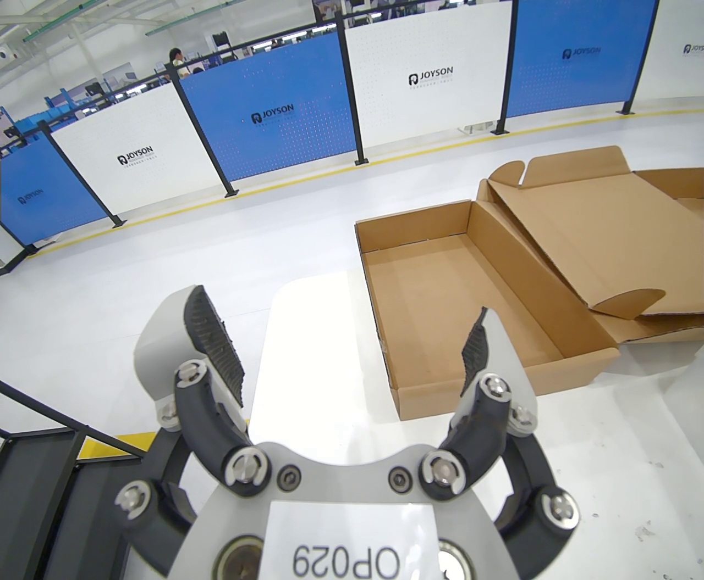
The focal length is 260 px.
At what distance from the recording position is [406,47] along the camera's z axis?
2.125 meters

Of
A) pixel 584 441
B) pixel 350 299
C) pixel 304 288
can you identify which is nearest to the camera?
pixel 584 441

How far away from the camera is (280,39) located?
2.260 m

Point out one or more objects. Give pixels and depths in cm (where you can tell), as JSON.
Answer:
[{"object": "white label", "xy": [341, 550]}, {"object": "fence panels", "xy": [578, 82], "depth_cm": 233.9}]

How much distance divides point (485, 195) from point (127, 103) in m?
3.127

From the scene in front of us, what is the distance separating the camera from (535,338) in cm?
32.2

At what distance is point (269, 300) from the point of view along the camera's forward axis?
153.3cm

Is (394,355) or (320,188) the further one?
(320,188)

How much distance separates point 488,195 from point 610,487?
42.1cm

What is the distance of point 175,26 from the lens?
8.548ft

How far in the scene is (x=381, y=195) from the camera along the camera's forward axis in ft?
7.103

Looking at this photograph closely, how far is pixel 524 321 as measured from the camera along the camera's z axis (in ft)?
1.120

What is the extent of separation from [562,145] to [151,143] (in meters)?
3.743

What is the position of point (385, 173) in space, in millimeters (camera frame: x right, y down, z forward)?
(416, -1147, 2467)

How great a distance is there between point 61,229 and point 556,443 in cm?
405.5

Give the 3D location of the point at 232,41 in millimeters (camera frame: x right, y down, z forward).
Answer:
(-1153, -2688, 2616)

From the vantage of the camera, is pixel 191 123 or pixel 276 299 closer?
pixel 276 299

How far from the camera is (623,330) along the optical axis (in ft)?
0.786
